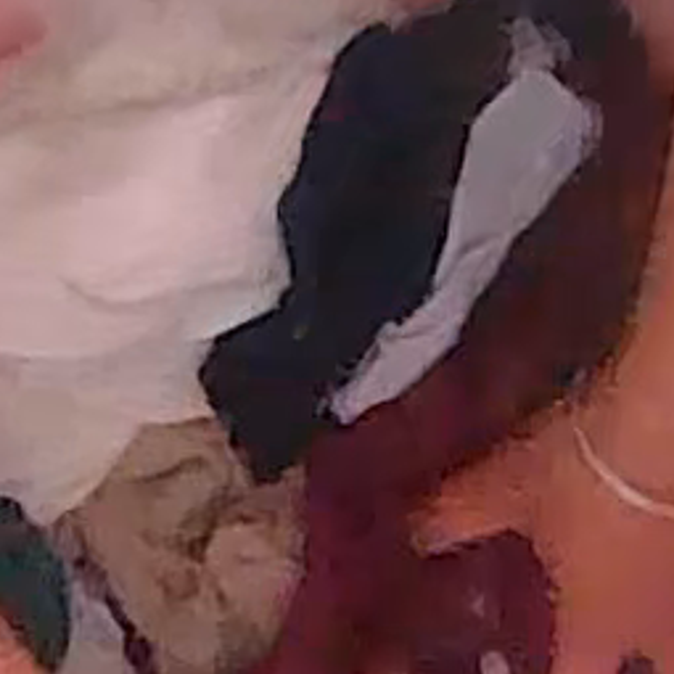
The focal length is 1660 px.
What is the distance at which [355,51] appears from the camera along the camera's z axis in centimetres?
47.8

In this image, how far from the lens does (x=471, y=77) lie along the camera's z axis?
480 mm

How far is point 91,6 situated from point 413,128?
0.099m

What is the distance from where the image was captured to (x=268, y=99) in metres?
0.457

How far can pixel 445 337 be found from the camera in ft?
1.640

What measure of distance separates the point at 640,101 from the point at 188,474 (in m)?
0.185

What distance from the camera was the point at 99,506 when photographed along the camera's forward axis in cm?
54.1

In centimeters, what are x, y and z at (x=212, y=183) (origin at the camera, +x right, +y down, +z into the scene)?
(-3.3, -4.1, 44.6)

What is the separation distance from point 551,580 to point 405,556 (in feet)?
0.154

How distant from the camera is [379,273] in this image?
1.597 feet

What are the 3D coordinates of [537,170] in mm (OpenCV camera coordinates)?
(59, -49, 487)

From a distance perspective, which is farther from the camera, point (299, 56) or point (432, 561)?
point (432, 561)

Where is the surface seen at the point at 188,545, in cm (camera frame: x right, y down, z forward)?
(-4.7, 6.7, 53.9)

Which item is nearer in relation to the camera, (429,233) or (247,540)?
(429,233)

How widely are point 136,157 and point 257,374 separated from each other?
0.107 meters

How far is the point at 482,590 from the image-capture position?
52.3 cm

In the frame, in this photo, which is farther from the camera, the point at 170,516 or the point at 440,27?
the point at 170,516

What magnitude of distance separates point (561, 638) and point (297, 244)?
0.148 meters

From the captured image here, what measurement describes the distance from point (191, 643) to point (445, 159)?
175mm

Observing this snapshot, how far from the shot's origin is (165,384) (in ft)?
1.738

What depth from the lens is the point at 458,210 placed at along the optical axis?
484 mm
